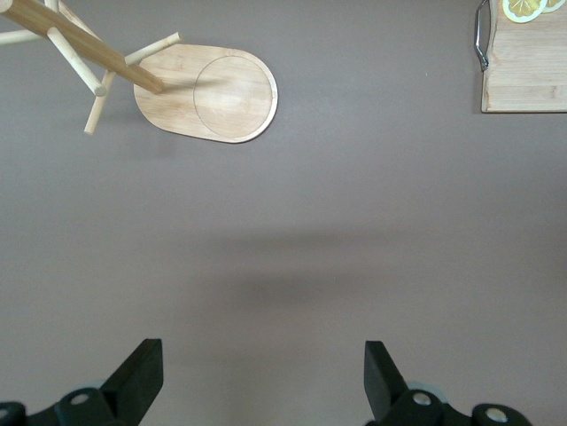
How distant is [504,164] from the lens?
53.5 centimetres

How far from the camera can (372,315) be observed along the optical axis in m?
0.577

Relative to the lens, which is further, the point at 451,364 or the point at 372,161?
the point at 451,364

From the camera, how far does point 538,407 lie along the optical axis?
601 mm

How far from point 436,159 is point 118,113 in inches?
19.69

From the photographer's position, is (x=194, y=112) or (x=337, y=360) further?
(x=337, y=360)

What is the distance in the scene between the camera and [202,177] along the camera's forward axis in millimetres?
543

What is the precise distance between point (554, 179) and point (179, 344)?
2.199 feet

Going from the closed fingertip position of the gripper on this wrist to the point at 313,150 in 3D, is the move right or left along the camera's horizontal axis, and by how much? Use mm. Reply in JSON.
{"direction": "right", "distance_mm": 52}

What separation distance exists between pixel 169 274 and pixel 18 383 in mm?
345

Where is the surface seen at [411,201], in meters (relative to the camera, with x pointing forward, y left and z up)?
(0.545, -0.199, 0.025)

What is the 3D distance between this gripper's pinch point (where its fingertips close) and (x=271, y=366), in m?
0.472

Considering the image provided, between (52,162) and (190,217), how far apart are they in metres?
0.234

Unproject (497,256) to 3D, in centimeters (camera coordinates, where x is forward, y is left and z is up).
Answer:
(55.9, -34.6, -6.4)

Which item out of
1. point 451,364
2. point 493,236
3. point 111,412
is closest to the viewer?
point 111,412

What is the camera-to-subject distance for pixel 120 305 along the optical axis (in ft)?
1.899

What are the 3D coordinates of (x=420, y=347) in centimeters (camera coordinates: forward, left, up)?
(58.5, -23.0, -22.4)

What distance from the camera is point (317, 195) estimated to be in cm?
54.6

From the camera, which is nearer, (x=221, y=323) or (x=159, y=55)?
(x=159, y=55)

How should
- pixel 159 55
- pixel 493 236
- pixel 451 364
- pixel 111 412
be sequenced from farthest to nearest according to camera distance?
pixel 451 364 → pixel 493 236 → pixel 159 55 → pixel 111 412

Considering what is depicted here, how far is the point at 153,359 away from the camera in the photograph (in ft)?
0.462

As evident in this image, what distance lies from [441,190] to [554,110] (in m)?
0.196

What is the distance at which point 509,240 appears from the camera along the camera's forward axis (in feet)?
1.818

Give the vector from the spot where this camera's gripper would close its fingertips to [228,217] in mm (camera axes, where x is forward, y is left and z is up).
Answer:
(389, 83, 60)

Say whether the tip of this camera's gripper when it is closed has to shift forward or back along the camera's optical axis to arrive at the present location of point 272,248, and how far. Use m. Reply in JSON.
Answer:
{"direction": "forward", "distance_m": 0.396}

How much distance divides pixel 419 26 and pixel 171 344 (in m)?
0.645

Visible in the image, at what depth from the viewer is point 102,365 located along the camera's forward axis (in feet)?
1.958
